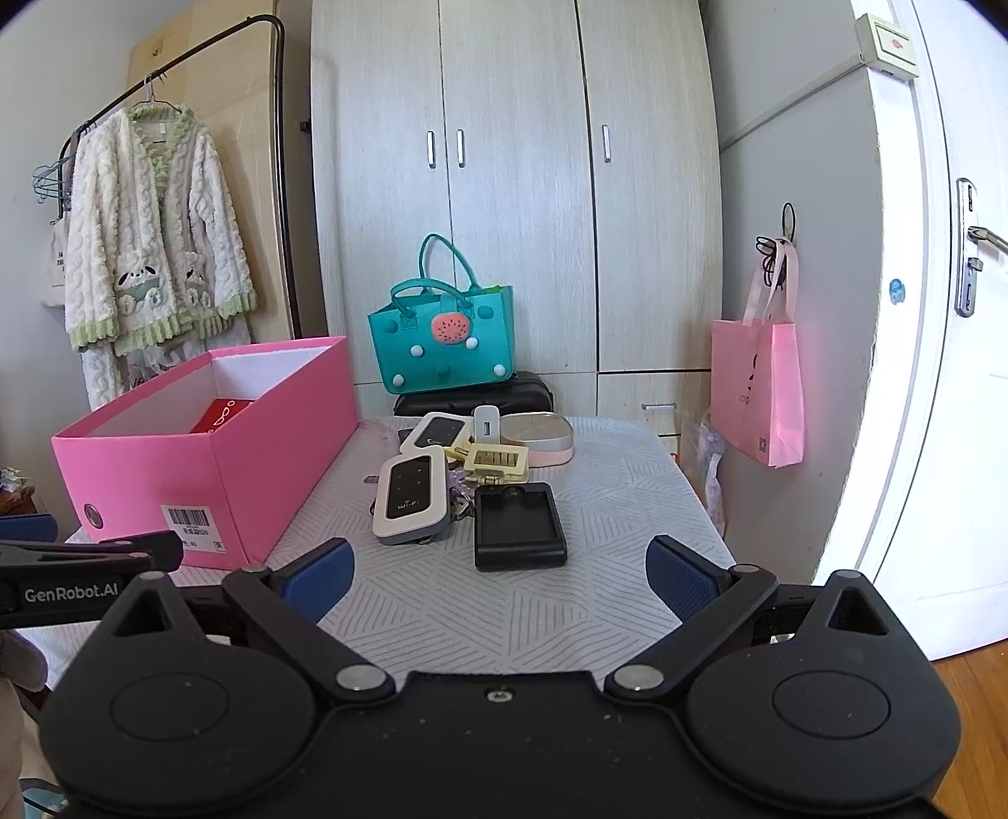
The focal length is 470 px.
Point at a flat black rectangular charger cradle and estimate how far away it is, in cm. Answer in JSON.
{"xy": [520, 526], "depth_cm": 32.9}
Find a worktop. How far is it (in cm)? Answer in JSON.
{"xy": [605, 504], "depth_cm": 37.7}
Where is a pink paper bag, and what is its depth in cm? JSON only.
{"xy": [760, 391], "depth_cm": 80.1}
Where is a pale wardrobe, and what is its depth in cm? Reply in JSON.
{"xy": [523, 189], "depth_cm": 105.9}
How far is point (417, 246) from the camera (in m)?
1.120
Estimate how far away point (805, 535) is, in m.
0.734
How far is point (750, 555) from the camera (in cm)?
99.5
